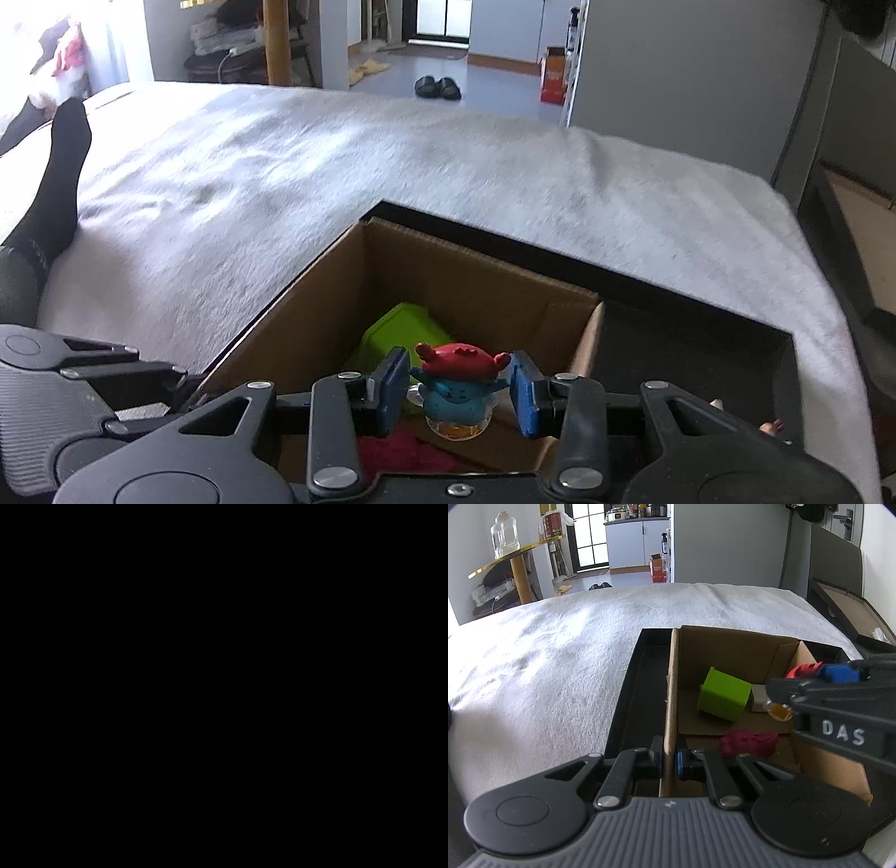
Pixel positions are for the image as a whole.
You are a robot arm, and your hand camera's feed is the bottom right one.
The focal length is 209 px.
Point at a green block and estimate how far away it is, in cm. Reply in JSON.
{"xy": [723, 696], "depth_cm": 18.8}
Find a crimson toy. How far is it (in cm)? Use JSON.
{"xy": [749, 744], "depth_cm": 16.6}
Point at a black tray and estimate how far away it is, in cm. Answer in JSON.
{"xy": [627, 683], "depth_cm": 24.2}
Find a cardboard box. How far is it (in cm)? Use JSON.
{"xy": [728, 650], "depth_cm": 20.6}
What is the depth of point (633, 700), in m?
0.24
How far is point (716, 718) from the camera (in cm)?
21.8
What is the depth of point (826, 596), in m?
0.49
